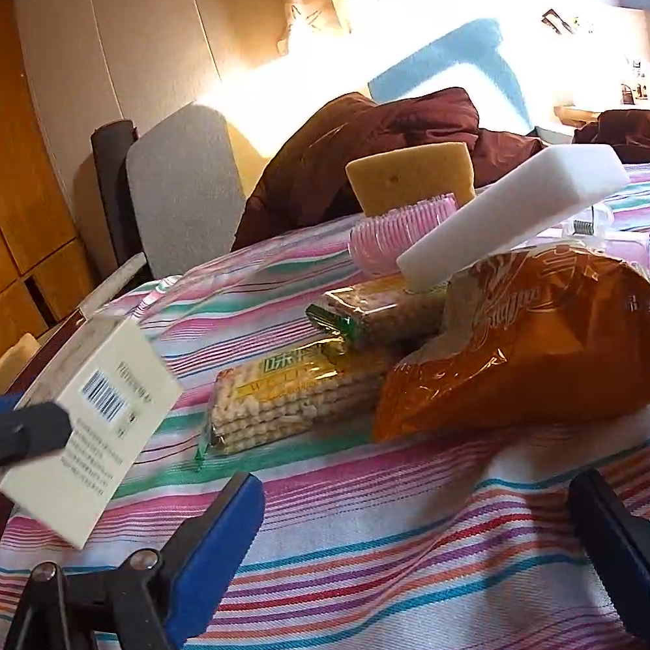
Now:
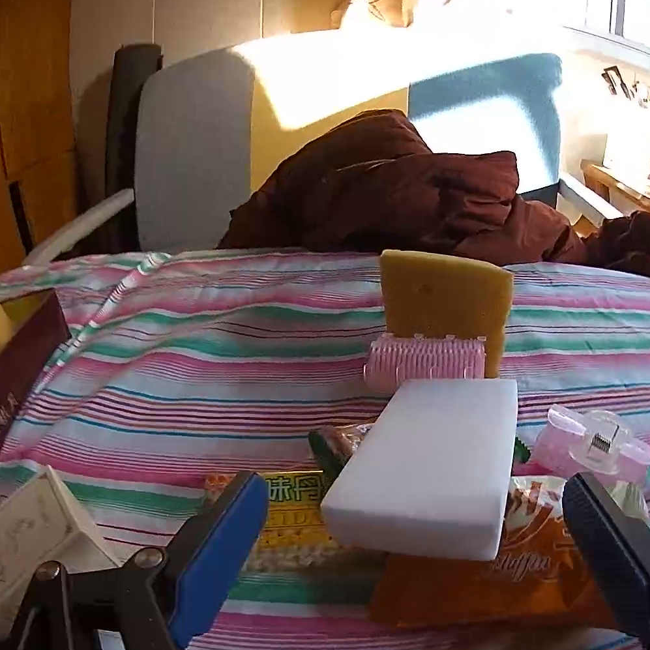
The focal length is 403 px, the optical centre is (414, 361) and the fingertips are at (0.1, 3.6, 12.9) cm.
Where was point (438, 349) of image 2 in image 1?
[410, 211]
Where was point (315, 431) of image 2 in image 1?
[313, 306]
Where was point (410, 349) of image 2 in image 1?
[386, 218]
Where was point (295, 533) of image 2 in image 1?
[295, 383]
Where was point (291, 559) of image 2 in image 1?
[294, 414]
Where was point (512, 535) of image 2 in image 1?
[495, 292]
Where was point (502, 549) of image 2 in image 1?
[490, 310]
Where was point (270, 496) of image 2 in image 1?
[273, 367]
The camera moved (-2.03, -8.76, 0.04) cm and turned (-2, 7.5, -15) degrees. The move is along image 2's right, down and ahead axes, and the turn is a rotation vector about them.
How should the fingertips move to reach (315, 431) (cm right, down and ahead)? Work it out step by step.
Same point in image 1: (313, 306)
Lens distortion: small
Without the rotation = (313, 306) rotated by (2, -7.5, 15) degrees = (275, 257)
Shift in y = 257 - 431 = -174 px
Pixels from centre = 257 - 361 = -104 px
Depth = (focal length * move down - pixels from centre * move ahead) / shift = (403 * (-8.76) - (-104) * 0.04) / (-174) = (-3530.28 - (-4.16)) / (-174) = -3526.12 / (-174) = 20.3 cm
Right of the camera ≈ -5.2 cm
Down from the camera ≈ 3.6 cm
From the fingertips = (right, down, depth) - fingertips = (-5.2, 3.6, 20.3) - (0.1, 3.6, 12.9) = (-5.3, 0.0, 7.4) cm
Between the fingers? no
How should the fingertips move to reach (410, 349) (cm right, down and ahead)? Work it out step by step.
Same point in image 1: (386, 218)
Lens distortion: small
Without the rotation = (386, 218) rotated by (2, -7.5, 15) degrees = (373, 191)
Shift in y = 191 - 349 = -158 px
Pixels from centre = 191 - 361 = -170 px
Depth = (focal length * move down - pixels from centre * move ahead) / shift = (403 * (-8.76) - (-170) * 0.04) / (-158) = (-3530.28 - (-6.8)) / (-158) = -3523.48 / (-158) = 22.3 cm
Right of the camera = (x - centre x) * depth / focal length = (410 - 414) * 22.3 / 403 = -0.2 cm
Down from the camera = (y - centre y) * depth / focal length = (349 - 361) * 22.3 / 403 = -0.7 cm
From the fingertips = (right, down, depth) - fingertips = (-0.2, -0.7, 22.3) - (0.1, 3.6, 12.9) = (-0.3, -4.3, 9.4) cm
Between the fingers? no
